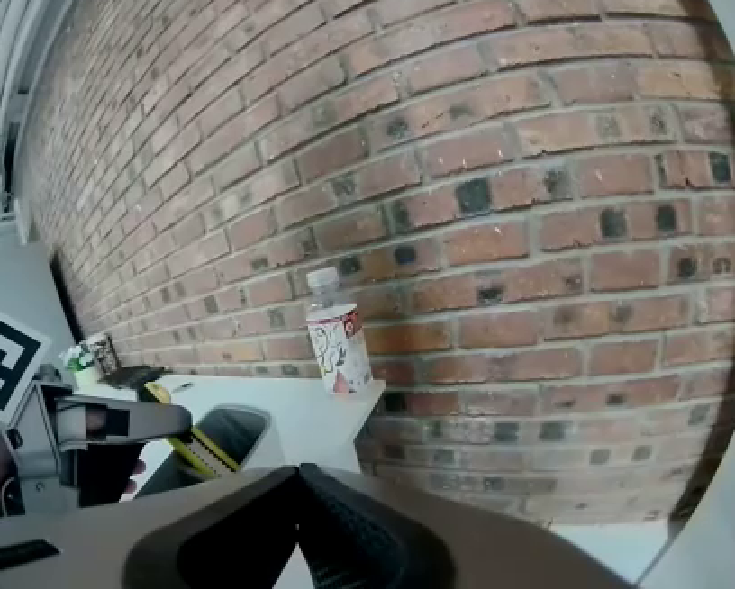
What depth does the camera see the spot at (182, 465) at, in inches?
Looking through the camera, the spot at (182, 465) is about 6.5 in away.
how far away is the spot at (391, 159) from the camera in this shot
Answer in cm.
The depth of the spot at (391, 159) is 36.3 cm.
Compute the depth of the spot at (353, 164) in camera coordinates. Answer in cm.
The spot at (353, 164) lies at roughly 37.8 cm from the camera.
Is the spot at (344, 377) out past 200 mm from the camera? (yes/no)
yes
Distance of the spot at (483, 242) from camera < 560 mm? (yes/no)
yes
